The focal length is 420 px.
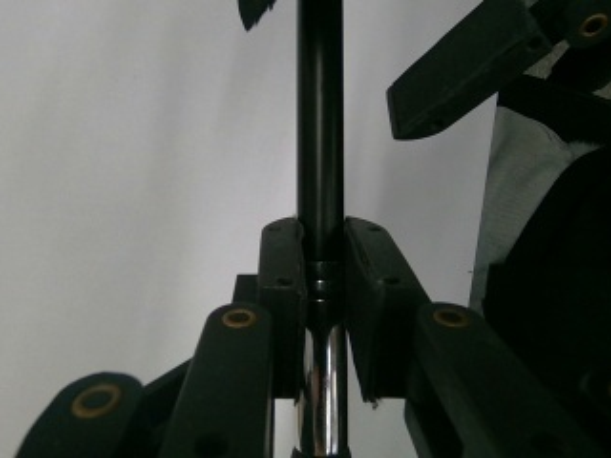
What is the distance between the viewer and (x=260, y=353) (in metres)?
0.060

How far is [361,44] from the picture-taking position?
0.769 ft

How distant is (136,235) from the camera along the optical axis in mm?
204

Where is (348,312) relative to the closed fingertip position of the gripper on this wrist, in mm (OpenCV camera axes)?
(7, 10, -25)

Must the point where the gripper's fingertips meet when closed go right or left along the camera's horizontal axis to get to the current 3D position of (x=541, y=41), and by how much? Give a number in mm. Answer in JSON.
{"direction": "right", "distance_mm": 51}

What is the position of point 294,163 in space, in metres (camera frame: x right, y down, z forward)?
(-0.006, -0.035, 0.219)

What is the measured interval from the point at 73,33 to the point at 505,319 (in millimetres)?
367

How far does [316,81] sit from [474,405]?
67 mm

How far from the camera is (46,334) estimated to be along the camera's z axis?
0.191 meters

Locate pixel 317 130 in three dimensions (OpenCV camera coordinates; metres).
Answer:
(0.002, -0.021, 0.089)

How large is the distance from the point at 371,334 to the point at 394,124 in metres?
0.071

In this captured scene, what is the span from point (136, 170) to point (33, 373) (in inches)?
4.31

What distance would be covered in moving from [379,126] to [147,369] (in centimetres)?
17.2

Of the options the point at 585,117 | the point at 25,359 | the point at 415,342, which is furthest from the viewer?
the point at 585,117

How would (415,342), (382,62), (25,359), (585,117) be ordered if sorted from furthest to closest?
(585,117), (382,62), (25,359), (415,342)

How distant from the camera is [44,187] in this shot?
202 mm

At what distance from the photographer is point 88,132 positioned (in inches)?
8.24

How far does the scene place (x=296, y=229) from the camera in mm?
90

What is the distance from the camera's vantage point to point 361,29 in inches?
9.29

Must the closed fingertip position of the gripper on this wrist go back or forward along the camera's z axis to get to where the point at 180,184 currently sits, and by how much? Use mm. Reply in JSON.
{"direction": "forward", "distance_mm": 97}

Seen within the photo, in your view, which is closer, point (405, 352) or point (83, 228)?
point (405, 352)

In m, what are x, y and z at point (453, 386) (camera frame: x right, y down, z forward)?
(0.020, 0.021, 0.057)

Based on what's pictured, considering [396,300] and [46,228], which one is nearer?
[396,300]

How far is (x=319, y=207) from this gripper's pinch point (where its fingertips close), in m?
0.028

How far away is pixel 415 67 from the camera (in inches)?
4.92

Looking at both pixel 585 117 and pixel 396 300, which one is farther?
pixel 585 117

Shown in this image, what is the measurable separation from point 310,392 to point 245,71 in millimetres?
185
